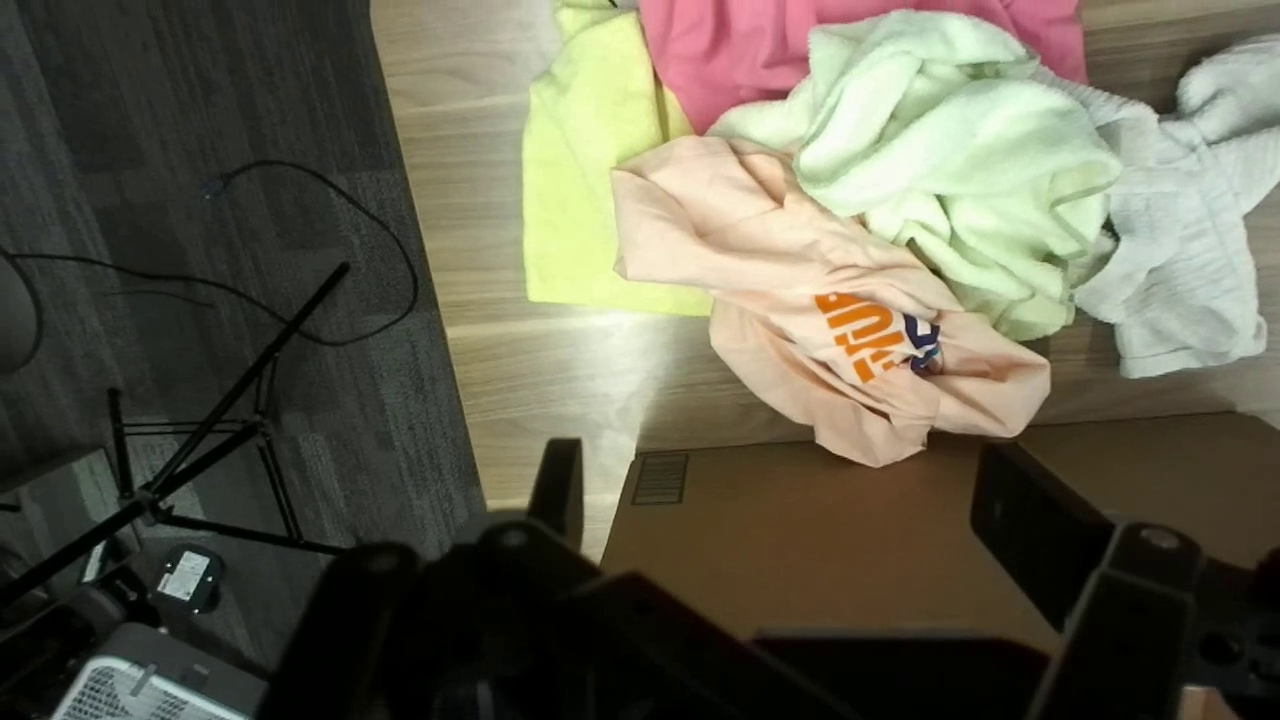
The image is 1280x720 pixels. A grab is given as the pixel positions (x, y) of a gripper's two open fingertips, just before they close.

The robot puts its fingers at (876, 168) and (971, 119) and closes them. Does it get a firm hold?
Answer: No

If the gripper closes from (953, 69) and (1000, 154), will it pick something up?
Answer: No

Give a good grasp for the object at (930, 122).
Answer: [[887, 109], [928, 197]]

